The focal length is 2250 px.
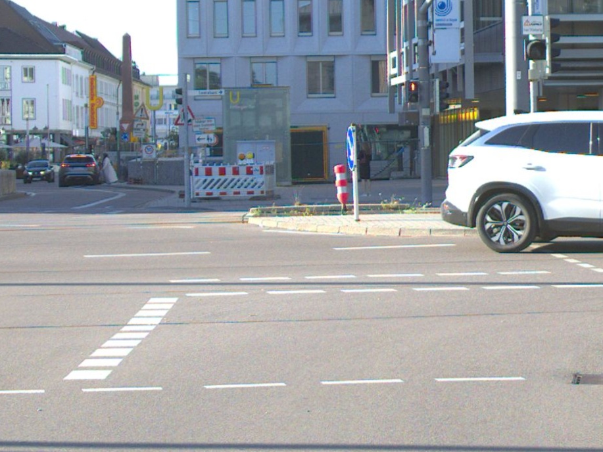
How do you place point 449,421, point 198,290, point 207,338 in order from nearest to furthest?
point 449,421
point 207,338
point 198,290

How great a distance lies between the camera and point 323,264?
24.7 metres

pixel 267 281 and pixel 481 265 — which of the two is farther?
pixel 481 265

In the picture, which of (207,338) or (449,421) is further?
(207,338)

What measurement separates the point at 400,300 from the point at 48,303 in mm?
3078

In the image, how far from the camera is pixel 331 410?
12223 millimetres

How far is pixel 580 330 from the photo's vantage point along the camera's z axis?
55.7ft

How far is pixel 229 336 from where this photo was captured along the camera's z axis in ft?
54.2

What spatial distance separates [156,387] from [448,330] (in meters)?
4.08

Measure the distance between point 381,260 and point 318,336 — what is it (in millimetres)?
8487

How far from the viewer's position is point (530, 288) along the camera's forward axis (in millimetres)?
21173

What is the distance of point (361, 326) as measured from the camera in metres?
17.6

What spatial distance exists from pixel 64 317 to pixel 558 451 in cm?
825

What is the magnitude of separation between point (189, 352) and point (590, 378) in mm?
3095

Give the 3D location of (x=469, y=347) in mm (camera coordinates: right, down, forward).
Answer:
(1160, 836, 15499)

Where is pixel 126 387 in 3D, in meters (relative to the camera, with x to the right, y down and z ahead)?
(-1.03, 0.95, 13.35)

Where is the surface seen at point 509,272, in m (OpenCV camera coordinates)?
(2.16, 0.49, 23.40)

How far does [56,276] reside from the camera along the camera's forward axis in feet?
76.6

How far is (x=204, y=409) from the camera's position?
12.3 metres

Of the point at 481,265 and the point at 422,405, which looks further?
the point at 481,265

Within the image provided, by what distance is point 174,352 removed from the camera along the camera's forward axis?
50.8 feet

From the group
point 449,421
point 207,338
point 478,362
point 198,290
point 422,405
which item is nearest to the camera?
point 449,421

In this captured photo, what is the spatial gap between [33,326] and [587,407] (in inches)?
259
